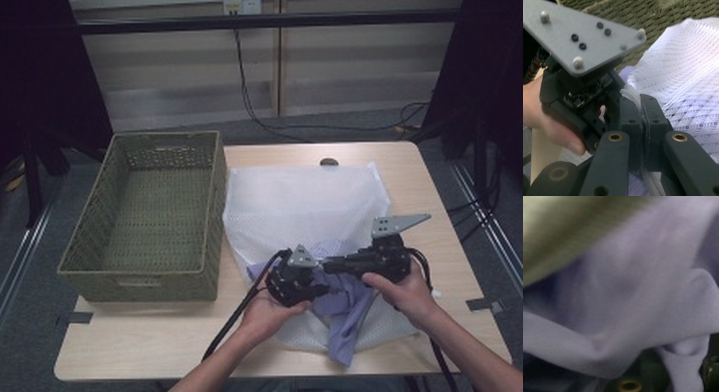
From the lens, pixel (665, 293) is about 3.2 inches away.
From where the picture was taken, pixel (663, 334) is about 3.2 inches away.
distance from the lavender fabric near (681, 362) to pixel (585, 312) is roughly 1.4 inches
The distance between the lens and the lavender fabric near (681, 362) is 3.1 inches.
